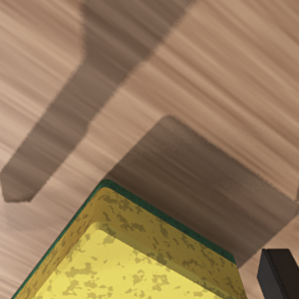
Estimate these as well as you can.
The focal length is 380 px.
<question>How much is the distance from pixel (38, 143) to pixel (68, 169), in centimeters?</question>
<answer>1.6 centimeters.</answer>
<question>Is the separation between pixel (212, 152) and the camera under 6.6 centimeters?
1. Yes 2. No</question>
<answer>2</answer>
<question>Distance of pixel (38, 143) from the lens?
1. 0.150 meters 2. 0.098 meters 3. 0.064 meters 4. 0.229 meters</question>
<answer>1</answer>
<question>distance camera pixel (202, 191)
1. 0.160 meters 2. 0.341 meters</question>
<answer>1</answer>
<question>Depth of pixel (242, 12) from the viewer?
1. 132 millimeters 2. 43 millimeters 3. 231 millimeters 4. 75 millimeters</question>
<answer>1</answer>
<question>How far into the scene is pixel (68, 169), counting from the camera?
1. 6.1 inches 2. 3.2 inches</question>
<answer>1</answer>
